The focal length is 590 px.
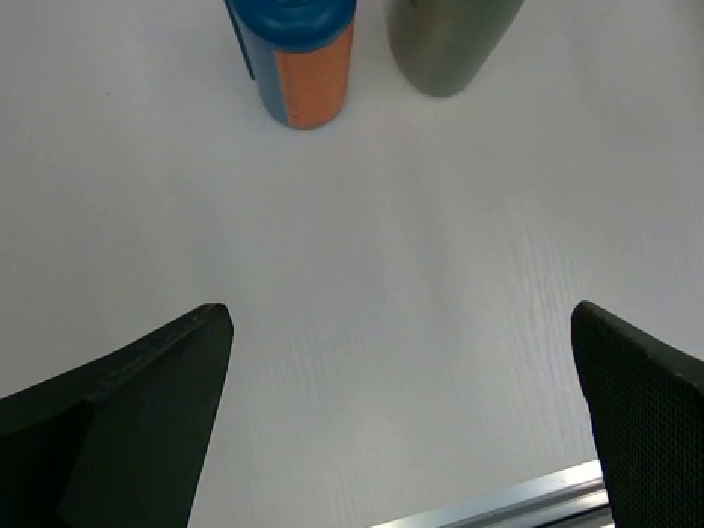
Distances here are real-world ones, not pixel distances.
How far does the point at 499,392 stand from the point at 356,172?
0.17m

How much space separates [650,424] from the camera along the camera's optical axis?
0.10m

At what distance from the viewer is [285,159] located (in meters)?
0.38

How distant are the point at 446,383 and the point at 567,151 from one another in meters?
0.17

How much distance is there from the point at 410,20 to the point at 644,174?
7.64 inches

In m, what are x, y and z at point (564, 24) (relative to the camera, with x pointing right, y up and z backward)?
(0.147, 0.165, -0.390)

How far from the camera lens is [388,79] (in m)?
0.38

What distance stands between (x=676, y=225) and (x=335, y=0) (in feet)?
0.92

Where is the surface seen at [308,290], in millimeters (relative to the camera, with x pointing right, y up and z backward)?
(-27, -16, -370)

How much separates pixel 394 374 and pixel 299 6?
0.22 meters

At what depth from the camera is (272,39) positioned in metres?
0.25

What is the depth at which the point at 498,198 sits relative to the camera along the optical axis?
0.38m

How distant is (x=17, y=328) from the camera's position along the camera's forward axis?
14.21 inches

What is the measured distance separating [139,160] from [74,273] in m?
0.08

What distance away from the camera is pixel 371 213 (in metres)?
0.38

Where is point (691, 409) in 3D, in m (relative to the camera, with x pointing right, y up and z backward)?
(0.049, -0.021, -0.083)

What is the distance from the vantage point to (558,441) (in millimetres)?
371

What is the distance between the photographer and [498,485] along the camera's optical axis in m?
0.37
